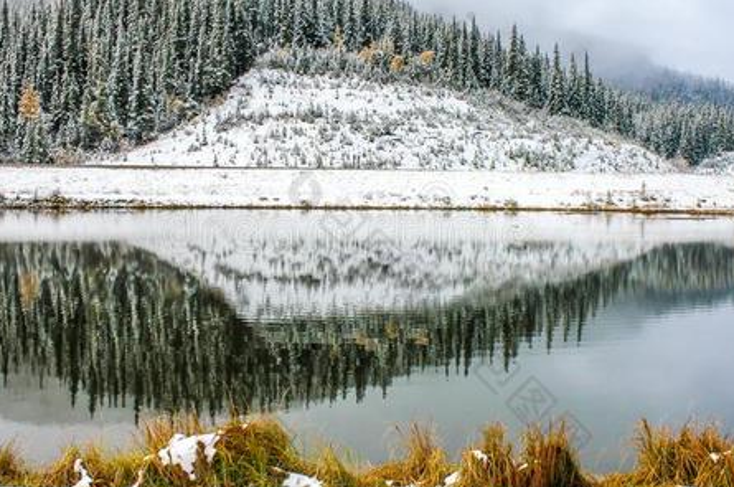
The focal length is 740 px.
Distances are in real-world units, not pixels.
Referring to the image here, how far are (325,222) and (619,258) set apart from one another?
18805 millimetres

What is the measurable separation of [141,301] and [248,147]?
5675 cm

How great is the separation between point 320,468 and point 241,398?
4.91 m

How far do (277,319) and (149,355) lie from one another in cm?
409

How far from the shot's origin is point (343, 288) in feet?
73.0

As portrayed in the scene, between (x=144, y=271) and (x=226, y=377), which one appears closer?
(x=226, y=377)

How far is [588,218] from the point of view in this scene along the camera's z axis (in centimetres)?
5270

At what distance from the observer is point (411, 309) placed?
63.1 feet

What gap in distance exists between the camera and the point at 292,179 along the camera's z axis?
58.8 meters

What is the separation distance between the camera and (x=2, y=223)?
39248mm

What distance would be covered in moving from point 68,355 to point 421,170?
5145 cm

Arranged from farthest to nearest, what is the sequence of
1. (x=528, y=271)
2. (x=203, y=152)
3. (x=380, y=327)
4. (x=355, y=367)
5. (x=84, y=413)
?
(x=203, y=152)
(x=528, y=271)
(x=380, y=327)
(x=355, y=367)
(x=84, y=413)

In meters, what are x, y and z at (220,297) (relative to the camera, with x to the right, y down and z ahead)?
(-3.99, 1.48, 20.07)

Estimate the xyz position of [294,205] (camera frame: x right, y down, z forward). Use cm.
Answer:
(-532, -278, 5398)

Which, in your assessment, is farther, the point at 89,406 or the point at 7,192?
the point at 7,192

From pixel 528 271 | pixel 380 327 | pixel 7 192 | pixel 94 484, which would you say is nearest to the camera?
pixel 94 484

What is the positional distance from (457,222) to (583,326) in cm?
2881

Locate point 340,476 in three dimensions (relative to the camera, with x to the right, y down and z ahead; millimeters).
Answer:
(-238, 2085, 6675)

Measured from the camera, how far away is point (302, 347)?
48.9ft

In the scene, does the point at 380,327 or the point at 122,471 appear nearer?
the point at 122,471

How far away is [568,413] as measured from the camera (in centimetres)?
1085

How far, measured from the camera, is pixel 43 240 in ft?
105

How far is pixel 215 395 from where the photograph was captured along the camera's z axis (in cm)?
1157
